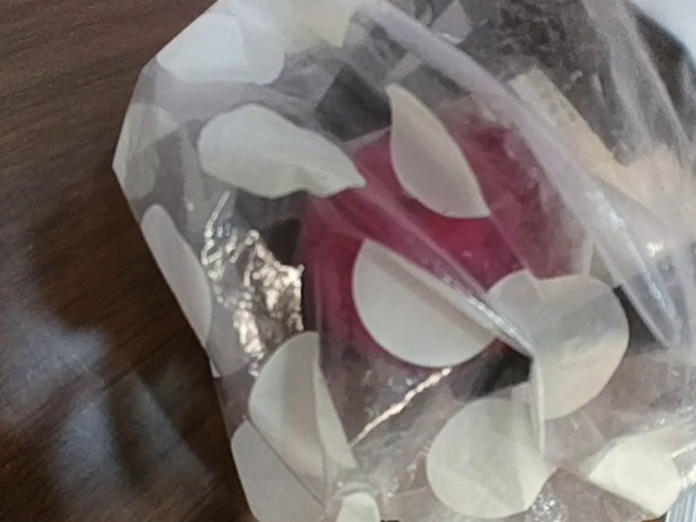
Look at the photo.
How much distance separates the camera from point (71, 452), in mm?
The camera is 88 mm from point (71, 452).

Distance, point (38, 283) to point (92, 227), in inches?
Around 0.8 in.

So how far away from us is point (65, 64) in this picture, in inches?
It's roughly 4.6 in from the lens.

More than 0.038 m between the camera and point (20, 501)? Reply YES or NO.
YES

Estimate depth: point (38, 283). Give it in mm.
It's roughly 97 mm from the lens.

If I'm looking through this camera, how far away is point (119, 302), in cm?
It's about 10.8 cm away.

